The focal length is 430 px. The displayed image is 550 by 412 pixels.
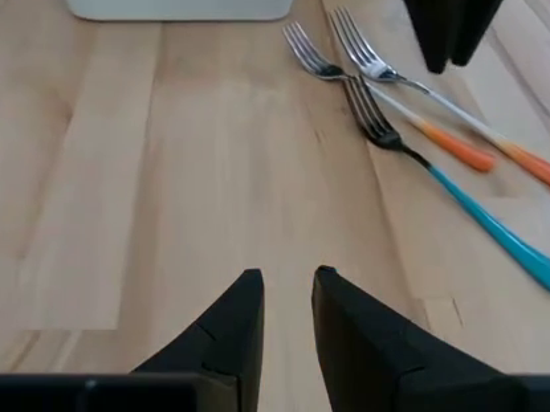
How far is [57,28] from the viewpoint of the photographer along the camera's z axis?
12.48 inches

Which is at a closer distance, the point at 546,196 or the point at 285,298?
the point at 285,298

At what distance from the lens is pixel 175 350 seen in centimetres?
6.3

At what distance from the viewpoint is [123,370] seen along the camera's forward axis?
17.3 cm

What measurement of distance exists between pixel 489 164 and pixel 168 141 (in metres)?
0.20

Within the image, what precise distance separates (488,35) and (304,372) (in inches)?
13.69

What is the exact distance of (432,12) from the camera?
260 millimetres

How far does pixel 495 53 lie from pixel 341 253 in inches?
10.10

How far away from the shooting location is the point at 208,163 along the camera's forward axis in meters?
0.25

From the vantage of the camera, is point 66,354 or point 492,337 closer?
point 66,354

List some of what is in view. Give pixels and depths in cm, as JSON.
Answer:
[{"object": "blue-handled fork", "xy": [467, 202], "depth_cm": 25.3}]

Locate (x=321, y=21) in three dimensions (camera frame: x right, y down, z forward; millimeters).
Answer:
(39, -156, 367)

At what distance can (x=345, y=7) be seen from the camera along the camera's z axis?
1.269 ft

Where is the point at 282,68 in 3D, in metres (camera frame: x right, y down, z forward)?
(0.005, -0.101, 0.319)

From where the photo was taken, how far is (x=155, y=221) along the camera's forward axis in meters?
0.22

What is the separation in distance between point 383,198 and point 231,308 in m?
0.19

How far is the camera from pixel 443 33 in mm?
268

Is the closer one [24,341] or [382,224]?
[24,341]
